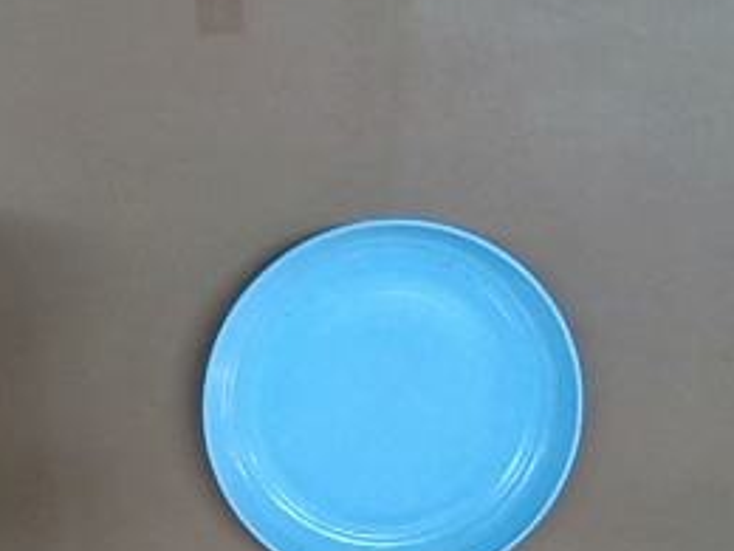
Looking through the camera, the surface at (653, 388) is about 61.9 cm away.
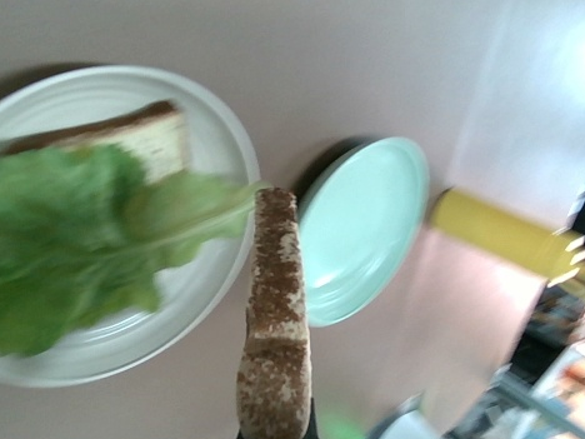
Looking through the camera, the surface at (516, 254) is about 56.1 cm away.
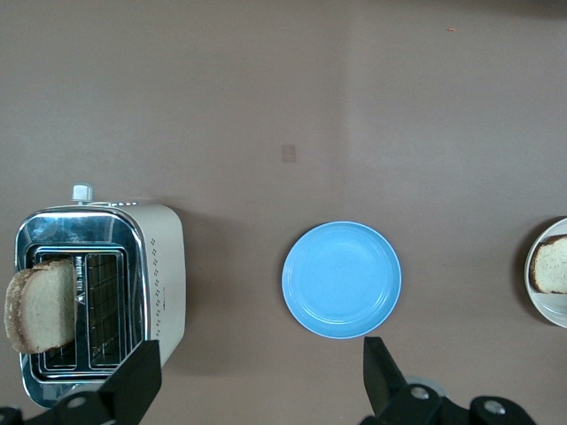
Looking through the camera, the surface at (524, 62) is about 57.0 cm away.
